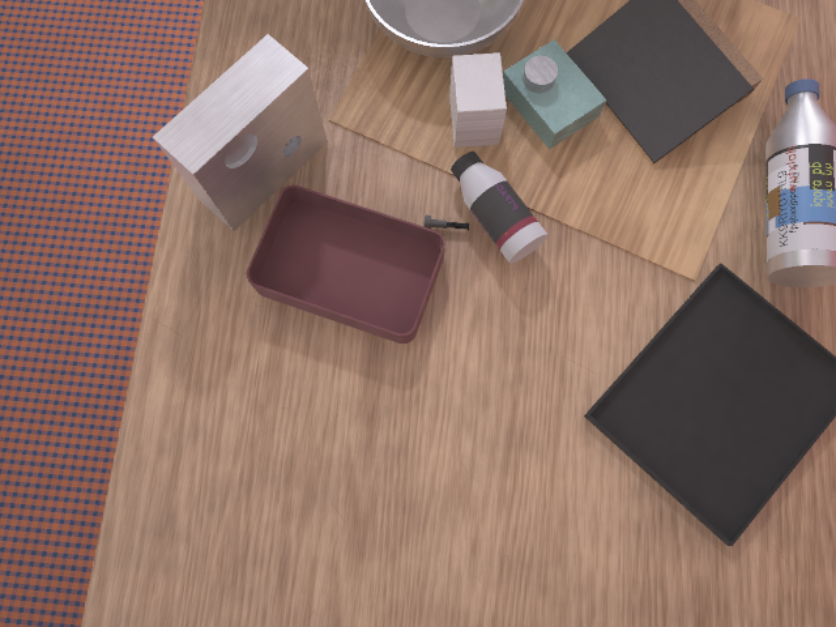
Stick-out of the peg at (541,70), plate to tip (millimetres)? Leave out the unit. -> 15
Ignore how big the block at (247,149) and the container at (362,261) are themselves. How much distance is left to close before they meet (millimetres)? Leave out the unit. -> 19
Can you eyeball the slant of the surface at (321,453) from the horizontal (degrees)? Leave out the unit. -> 0
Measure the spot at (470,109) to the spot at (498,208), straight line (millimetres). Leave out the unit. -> 96
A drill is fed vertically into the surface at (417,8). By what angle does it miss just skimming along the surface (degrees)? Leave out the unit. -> 90
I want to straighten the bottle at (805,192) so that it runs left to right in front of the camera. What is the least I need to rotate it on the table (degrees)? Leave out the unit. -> 84
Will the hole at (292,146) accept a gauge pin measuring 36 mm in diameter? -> No
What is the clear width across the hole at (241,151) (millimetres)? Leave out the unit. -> 37
